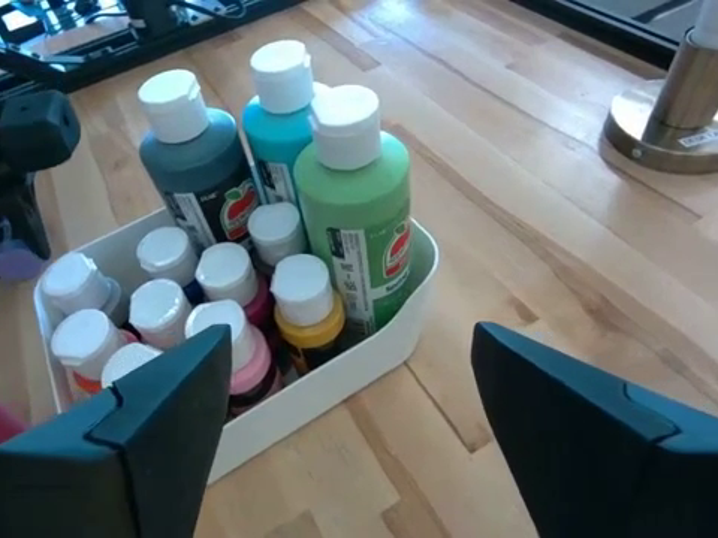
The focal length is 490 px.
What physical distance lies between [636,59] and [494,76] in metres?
0.130

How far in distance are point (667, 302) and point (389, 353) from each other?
0.580ft

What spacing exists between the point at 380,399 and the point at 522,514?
9.1 centimetres

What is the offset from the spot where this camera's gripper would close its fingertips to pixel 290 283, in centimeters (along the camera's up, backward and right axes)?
(1.1, -10.7, -3.2)

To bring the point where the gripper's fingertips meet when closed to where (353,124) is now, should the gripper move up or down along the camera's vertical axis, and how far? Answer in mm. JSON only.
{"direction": "up", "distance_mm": 71}

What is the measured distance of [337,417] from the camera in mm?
283

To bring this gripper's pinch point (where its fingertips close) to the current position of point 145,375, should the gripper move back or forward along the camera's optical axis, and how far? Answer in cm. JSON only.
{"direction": "back", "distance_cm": 3.5}

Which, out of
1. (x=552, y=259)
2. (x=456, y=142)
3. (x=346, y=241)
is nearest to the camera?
(x=346, y=241)

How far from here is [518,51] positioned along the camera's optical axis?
505 millimetres

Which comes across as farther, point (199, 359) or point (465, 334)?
point (465, 334)

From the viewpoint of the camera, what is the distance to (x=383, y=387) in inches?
11.51

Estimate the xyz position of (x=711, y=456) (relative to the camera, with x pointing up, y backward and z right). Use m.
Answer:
(-0.021, -0.058, 0.039)

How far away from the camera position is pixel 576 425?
0.250 ft

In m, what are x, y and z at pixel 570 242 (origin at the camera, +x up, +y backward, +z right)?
(0.018, -0.348, 0.144)

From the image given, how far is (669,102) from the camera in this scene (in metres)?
0.378

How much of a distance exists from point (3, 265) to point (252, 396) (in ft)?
0.858

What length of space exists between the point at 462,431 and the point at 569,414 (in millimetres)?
208

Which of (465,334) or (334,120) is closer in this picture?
(334,120)

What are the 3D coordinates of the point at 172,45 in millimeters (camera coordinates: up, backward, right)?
(276, -581, -230)

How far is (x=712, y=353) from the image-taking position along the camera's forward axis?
29.1cm

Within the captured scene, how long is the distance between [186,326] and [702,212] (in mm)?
350

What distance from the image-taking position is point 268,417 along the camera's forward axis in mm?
243

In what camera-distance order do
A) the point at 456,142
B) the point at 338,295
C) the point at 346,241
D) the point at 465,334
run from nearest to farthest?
the point at 346,241 → the point at 338,295 → the point at 465,334 → the point at 456,142

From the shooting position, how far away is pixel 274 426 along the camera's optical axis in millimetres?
256

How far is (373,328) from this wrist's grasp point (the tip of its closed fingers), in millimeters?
156

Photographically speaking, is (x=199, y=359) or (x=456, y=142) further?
(x=456, y=142)

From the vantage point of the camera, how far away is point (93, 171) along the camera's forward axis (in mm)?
450
